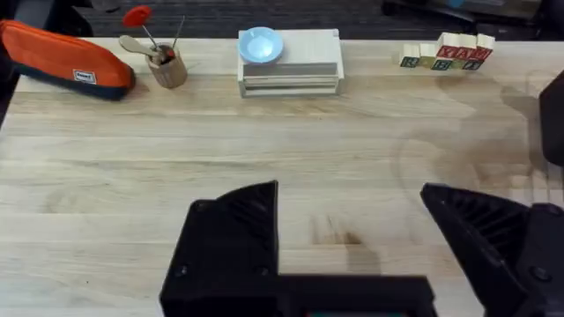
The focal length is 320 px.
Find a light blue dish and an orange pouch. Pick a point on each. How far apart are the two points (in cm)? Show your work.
Light blue dish: at (261, 44), depth ≈ 57.0 cm
Orange pouch: at (67, 61), depth ≈ 55.1 cm
Offset in the image plane ≈ 33.4 cm
Depth offset = 57.0 - 55.1 = 1.9 cm
Total distance = √(offset in the image plane² + depth offset²) = √(33.4² + 1.9²) = 33.5 cm
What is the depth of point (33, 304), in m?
0.465
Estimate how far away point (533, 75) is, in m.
0.623
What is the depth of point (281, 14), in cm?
153.6
